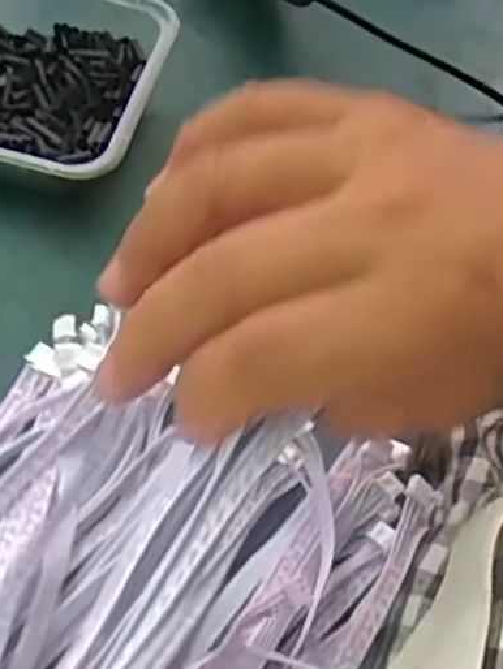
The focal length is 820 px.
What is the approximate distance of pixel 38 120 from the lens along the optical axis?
358 millimetres

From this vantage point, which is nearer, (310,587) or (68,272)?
(310,587)

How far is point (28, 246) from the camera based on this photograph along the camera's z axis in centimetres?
35.1

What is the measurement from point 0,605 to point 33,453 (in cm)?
4.5

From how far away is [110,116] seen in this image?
35.1cm

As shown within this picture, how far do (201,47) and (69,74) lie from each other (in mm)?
77

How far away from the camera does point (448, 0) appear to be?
0.452 meters

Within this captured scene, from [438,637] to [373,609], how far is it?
3.67 inches

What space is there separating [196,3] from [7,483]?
0.269 metres

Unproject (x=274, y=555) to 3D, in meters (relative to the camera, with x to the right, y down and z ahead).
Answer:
(0.008, 0.073, 0.288)

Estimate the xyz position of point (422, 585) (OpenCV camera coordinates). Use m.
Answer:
(0.056, 0.081, 0.277)

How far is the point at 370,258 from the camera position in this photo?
172mm

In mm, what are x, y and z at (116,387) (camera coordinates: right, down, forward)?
(-32, 12, 200)

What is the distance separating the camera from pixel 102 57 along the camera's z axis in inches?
14.50

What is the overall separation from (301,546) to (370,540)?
0.025 meters

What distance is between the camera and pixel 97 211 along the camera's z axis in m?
0.362

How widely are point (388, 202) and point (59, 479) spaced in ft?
0.506

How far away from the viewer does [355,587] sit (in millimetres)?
286

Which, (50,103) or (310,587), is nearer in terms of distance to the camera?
(310,587)

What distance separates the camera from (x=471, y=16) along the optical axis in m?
0.441
